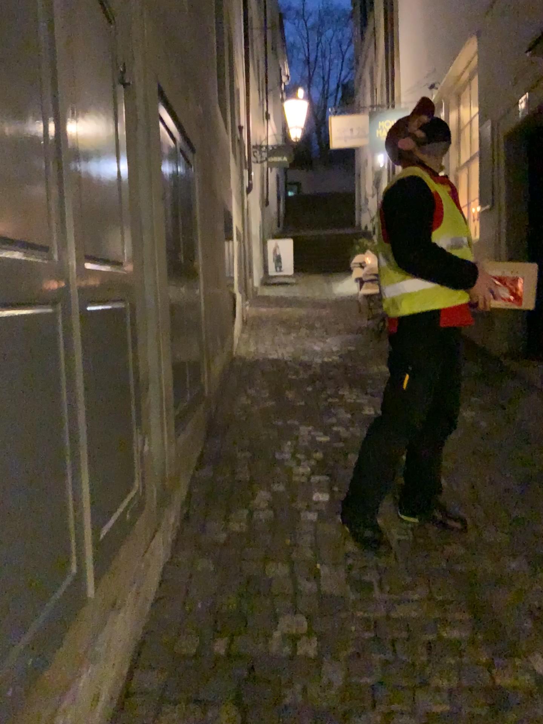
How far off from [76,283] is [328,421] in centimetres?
280

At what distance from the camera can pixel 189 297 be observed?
12.4 feet

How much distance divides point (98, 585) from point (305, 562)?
100 cm

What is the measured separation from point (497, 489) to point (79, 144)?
245 cm

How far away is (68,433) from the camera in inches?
52.5

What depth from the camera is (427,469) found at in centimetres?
269

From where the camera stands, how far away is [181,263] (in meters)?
3.65

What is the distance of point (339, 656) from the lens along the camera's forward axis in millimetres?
1786

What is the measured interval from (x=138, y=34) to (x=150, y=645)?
6.90 feet

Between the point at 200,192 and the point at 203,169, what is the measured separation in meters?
0.21

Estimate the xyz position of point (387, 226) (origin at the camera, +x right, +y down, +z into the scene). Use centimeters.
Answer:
(43, -47, 223)

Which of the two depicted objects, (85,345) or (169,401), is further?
(169,401)

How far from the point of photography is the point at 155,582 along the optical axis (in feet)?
6.78

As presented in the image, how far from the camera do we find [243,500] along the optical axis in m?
2.84

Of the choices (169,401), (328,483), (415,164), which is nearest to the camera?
(415,164)

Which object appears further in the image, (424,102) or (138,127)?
(424,102)

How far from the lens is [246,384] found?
187 inches

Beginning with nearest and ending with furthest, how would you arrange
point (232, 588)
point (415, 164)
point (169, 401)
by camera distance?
1. point (232, 588)
2. point (415, 164)
3. point (169, 401)

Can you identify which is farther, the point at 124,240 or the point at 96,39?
the point at 124,240

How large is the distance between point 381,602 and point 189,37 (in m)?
3.57

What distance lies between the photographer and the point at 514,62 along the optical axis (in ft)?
12.8

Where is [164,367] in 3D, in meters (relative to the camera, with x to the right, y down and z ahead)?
(-0.42, 0.05, 2.39)

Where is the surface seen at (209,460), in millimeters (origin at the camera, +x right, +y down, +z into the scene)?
(-335, 588, 3316)
